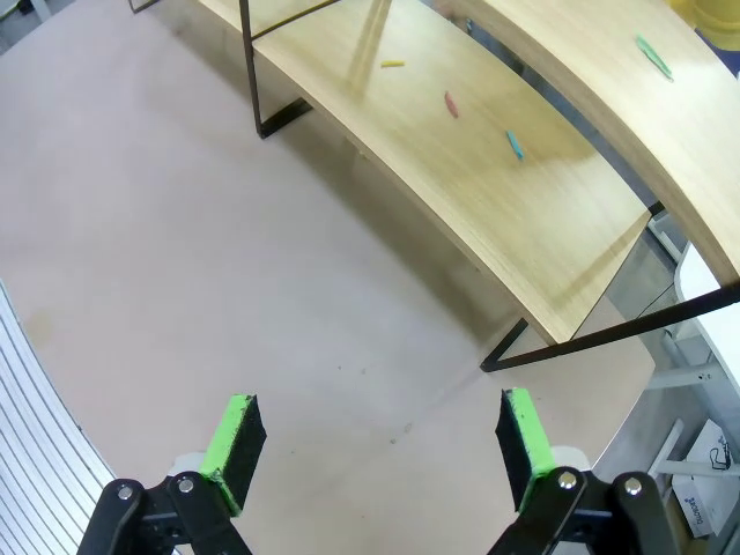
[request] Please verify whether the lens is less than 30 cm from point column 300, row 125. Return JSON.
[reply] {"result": false}
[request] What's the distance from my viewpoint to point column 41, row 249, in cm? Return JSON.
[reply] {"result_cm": 42.5}
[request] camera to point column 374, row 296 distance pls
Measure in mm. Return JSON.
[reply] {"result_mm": 467}
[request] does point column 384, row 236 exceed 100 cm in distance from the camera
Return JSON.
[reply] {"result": false}
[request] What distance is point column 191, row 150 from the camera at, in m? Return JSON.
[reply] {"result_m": 0.487}
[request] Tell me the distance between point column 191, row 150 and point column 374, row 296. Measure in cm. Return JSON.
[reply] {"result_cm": 29.9}
